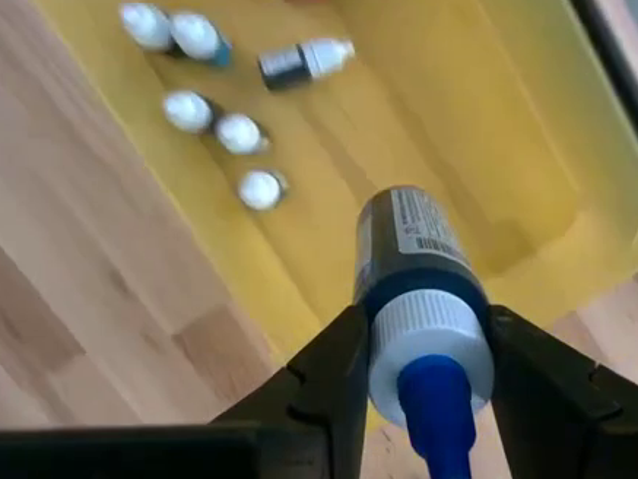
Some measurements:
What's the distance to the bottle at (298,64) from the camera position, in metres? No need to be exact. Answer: The bottle at (298,64) sits 0.24 m from the camera.
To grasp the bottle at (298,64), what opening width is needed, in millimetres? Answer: The bottle at (298,64) is approximately 18 mm in width.
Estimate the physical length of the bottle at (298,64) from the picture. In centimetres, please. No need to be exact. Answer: From one end to the other, the bottle at (298,64) is roughly 5 cm.
